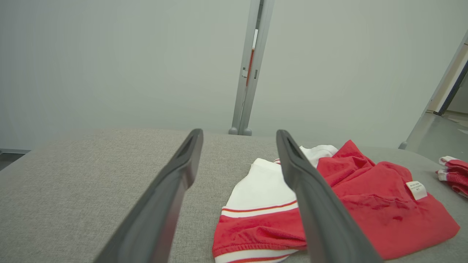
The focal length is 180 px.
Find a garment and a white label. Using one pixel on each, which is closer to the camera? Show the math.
Garment: pixel (259, 233), depth ≈ 19.8 cm
White label: pixel (416, 187), depth ≈ 29.2 cm
Compare the depths: 19.8 < 29.2
Closer: garment
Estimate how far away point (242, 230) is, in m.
0.203
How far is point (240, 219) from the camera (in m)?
0.220
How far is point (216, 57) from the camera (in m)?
0.657
